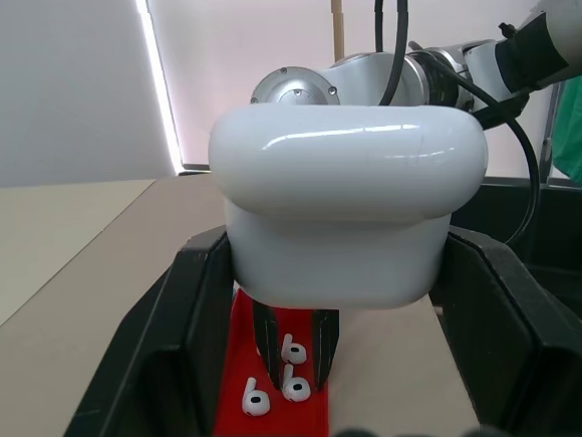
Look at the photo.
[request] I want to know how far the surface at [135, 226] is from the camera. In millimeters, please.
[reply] The depth is 558 mm.
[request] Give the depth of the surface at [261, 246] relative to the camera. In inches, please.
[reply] Looks like 3.4 in.
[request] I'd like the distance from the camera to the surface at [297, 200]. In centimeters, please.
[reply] I'd say 7.3 cm.
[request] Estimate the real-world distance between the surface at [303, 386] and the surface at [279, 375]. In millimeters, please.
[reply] roughly 19 mm
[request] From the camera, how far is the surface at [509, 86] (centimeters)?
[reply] Looks like 29.9 cm.
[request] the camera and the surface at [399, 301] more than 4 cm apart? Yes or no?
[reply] yes
